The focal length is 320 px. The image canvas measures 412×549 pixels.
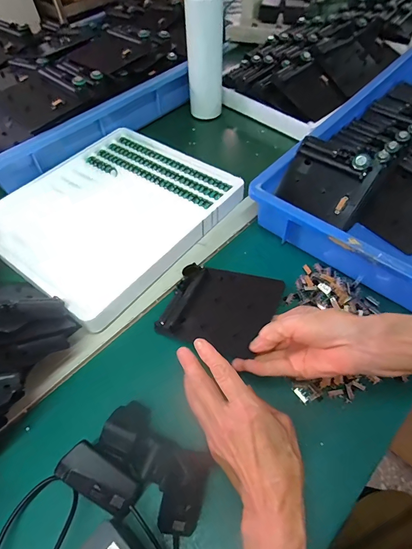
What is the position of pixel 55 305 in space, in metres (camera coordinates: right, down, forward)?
(-0.167, 0.035, 0.361)

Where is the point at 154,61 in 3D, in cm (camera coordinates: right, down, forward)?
(-9.7, -40.2, 63.8)

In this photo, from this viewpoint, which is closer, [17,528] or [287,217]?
[17,528]

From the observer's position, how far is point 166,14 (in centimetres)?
75.6

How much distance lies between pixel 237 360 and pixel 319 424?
106 mm

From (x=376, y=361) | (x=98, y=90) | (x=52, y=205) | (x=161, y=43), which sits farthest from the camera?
(x=161, y=43)

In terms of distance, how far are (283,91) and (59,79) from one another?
404mm

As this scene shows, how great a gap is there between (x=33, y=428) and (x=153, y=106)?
0.609 meters

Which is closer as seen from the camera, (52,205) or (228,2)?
(52,205)

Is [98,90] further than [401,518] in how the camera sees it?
Yes

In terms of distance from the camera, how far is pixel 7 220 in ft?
1.620

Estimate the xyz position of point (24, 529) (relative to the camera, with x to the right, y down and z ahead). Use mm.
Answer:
(-163, 230, 278)

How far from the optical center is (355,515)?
40.6 cm

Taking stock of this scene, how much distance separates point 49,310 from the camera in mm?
353

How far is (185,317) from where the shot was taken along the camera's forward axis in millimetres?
384

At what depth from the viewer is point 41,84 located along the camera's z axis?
0.574 metres

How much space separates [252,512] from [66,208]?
0.485 metres

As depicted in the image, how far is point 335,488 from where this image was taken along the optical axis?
0.286m

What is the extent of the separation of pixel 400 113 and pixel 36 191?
639mm

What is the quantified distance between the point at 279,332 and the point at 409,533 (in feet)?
1.032

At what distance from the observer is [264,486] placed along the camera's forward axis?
248 mm

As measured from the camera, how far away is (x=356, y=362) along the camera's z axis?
264 millimetres

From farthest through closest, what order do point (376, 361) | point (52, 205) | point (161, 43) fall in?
1. point (161, 43)
2. point (52, 205)
3. point (376, 361)
